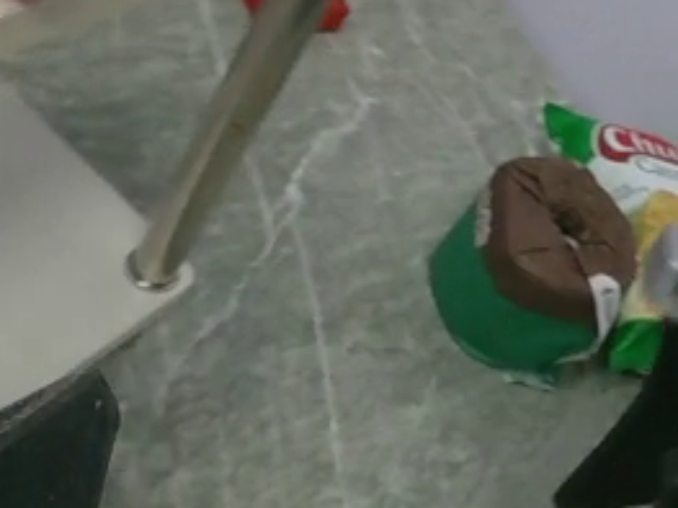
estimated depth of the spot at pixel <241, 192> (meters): 0.721
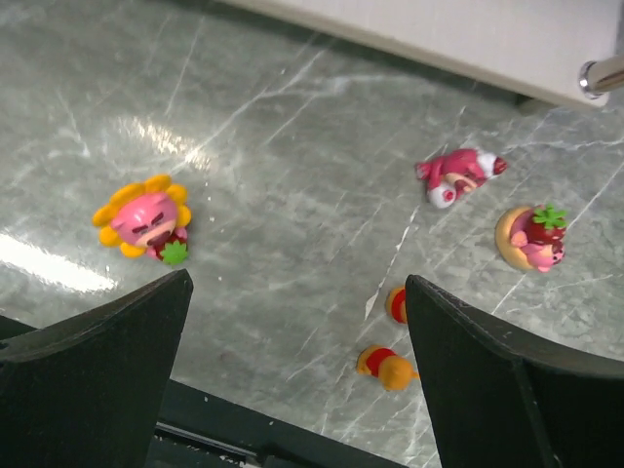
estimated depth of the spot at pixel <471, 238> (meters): 0.355
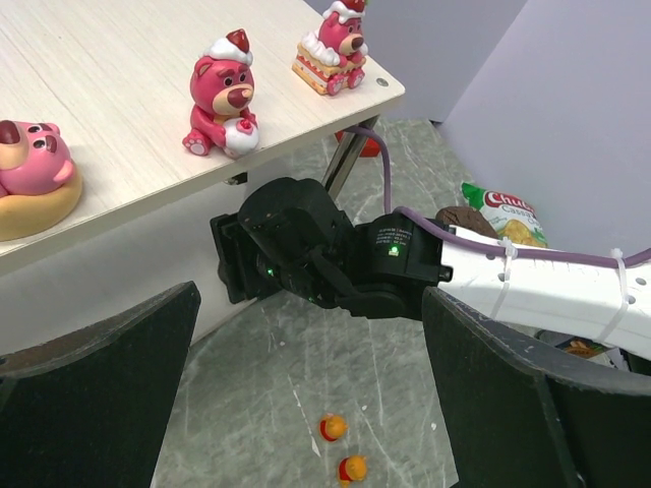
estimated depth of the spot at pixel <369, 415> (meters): 0.541
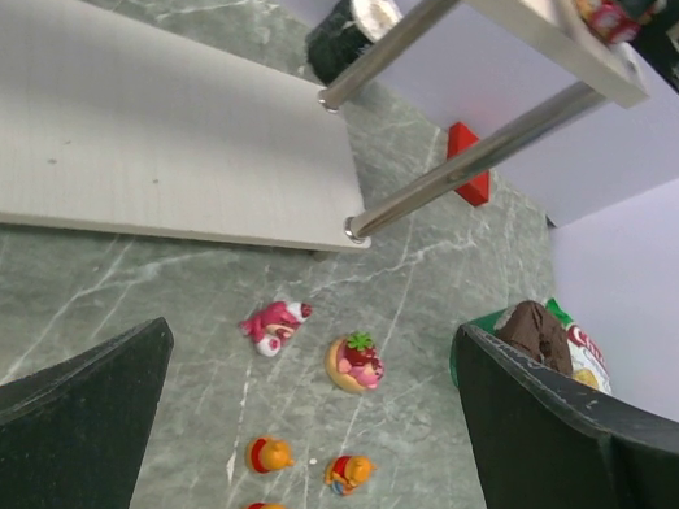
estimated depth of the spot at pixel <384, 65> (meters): 0.530
